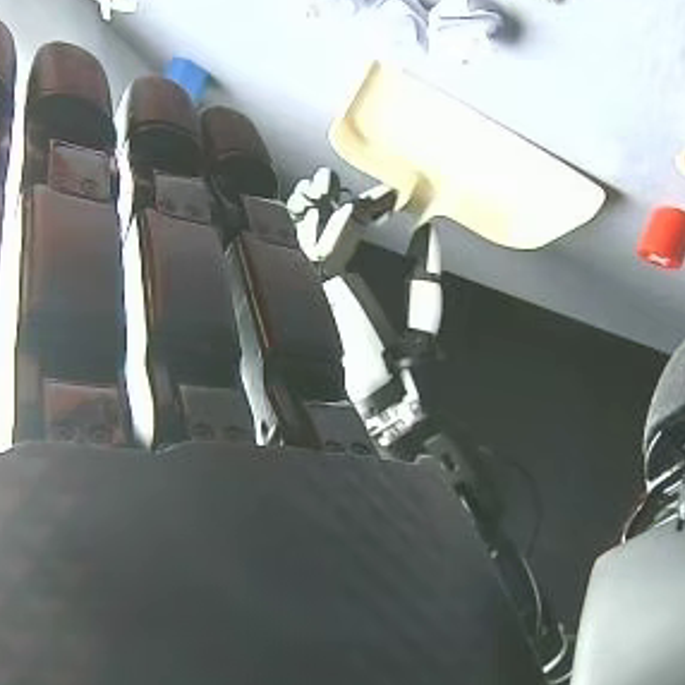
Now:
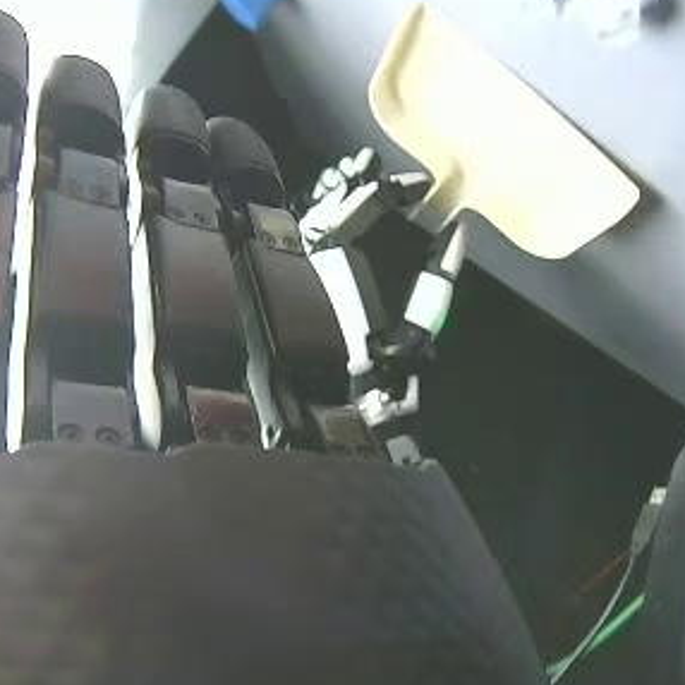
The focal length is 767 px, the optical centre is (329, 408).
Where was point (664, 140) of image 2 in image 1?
[555, 131]
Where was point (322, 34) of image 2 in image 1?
[250, 109]
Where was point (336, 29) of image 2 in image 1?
[260, 102]
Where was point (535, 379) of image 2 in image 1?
[531, 366]
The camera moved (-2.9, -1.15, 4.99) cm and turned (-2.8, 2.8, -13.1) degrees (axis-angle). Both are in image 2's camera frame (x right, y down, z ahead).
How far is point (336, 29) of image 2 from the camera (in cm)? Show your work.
Same point in image 1: (260, 102)
Lens distortion: small
With the camera's turn undone = (260, 102) rotated by (2.8, -2.8, 13.1) degrees = (298, 45)
Shift in x = 298 − 336 = -38 px
Pixels from centre = 298 − 329 = -31 px
Depth = (focal length × move right − pixels from centre × move ahead) ÷ shift = (767 × (-2.9) − (-31) × 4.99) ÷ (-38) = (-2224.3 − (-154.69)) ÷ (-38) = -2069.61 ÷ (-38) = 54.5 cm
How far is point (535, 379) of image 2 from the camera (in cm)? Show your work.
Same point in image 1: (531, 366)
Lens distortion: small
With the camera's turn undone = (531, 366) rotated by (2.8, -2.8, 13.1) degrees = (501, 372)
Shift in x = 501 − 535 = -34 px
Pixels from centre = 501 − 329 = 172 px
Depth = (focal length × move right − pixels from centre × move ahead) ÷ shift = (767 × (-2.9) − 172 × 4.99) ÷ (-34) = (-2224.3 − 858.28) ÷ (-34) = -3082.58 ÷ (-34) = 90.7 cm
